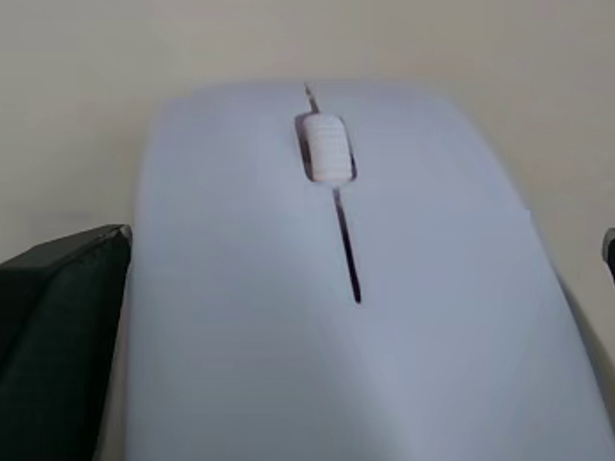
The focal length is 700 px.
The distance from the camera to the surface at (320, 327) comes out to 8 cm.
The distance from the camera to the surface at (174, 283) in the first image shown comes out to 9 cm.
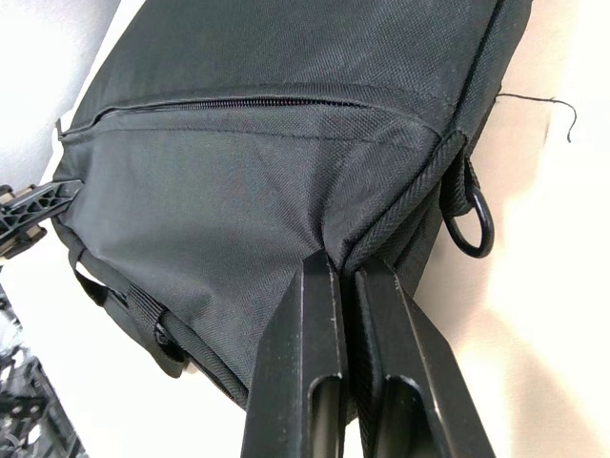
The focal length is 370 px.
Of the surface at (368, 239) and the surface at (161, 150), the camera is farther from the surface at (161, 150).
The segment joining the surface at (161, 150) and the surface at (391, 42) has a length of 11 cm.
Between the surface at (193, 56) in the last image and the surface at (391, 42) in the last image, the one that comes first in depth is the surface at (391, 42) in the last image.
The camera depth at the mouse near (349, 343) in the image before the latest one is 8 cm.
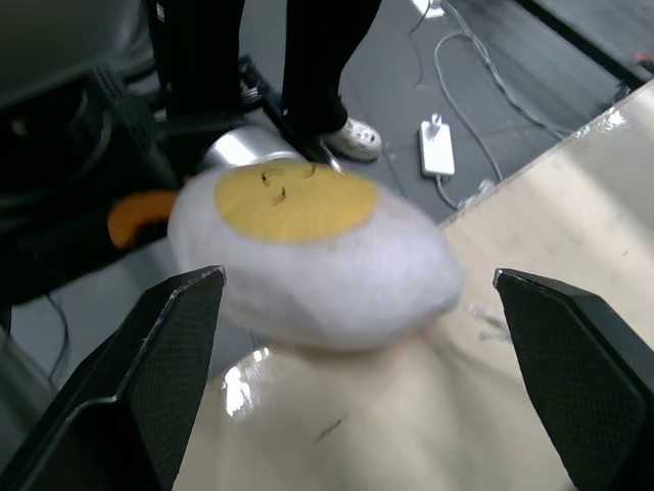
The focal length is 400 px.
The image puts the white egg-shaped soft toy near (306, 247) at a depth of 11 cm.
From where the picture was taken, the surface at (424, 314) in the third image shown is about 12 cm away.
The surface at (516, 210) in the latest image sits 15 cm from the camera.
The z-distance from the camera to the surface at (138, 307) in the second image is 19 cm.
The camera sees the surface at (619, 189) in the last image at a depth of 16 cm.
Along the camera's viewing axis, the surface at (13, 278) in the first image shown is 7 cm out.
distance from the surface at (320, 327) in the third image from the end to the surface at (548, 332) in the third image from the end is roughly 3 cm
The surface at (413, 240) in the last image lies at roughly 12 cm from the camera.
